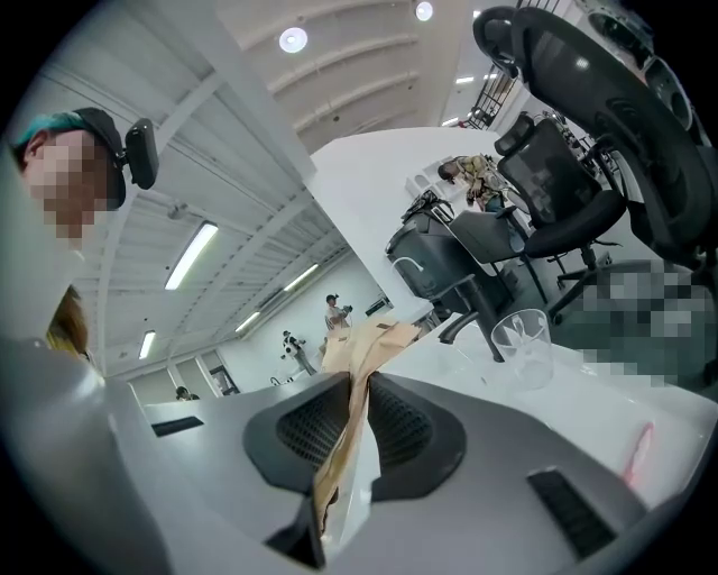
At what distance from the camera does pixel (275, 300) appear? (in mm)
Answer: 4894 mm
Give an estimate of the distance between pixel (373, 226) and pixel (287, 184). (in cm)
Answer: 139.0 cm
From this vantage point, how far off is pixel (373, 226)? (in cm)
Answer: 257.7 cm
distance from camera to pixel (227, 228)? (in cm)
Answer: 191.0 cm
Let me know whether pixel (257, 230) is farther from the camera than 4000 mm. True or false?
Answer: false
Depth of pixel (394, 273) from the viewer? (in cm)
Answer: 176.1 cm
